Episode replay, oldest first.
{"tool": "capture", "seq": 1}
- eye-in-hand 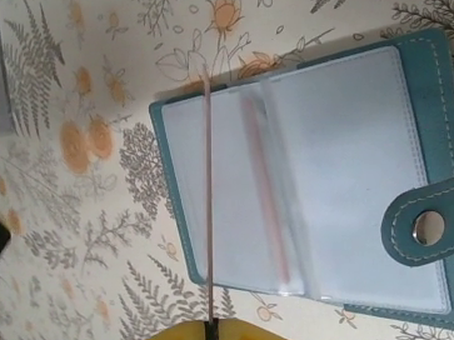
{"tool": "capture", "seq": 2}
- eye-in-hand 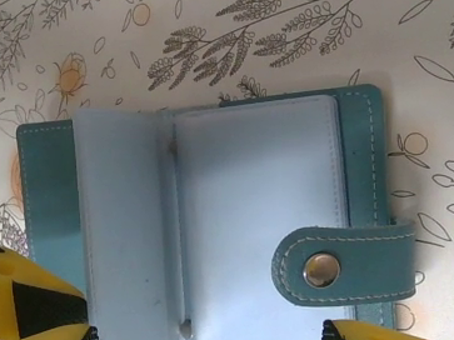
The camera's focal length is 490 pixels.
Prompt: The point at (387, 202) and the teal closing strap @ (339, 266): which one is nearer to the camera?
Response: The teal closing strap @ (339, 266) is in front.

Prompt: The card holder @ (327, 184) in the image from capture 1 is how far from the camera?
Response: I'd estimate 194 mm.

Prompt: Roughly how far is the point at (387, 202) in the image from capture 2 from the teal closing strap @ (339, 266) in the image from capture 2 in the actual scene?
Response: My estimate is 34 mm.

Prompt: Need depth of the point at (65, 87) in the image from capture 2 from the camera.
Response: It's 223 mm away.

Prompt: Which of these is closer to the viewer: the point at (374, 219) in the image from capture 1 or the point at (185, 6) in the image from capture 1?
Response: The point at (374, 219) in the image from capture 1 sits closer.

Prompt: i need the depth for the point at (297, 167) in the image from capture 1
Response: It's roughly 201 mm from the lens.

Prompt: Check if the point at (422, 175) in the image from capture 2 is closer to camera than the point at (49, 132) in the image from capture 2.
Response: yes

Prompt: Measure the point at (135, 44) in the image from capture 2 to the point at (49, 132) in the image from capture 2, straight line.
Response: Approximately 51 mm.

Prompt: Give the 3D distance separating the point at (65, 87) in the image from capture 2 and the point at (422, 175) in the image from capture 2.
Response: Looks like 158 mm.

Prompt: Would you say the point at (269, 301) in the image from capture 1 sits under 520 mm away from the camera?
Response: yes

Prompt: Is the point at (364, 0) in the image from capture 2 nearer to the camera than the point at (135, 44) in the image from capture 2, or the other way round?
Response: Should be the point at (364, 0) in the image from capture 2.

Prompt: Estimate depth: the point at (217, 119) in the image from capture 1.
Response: Its depth is about 227 mm.

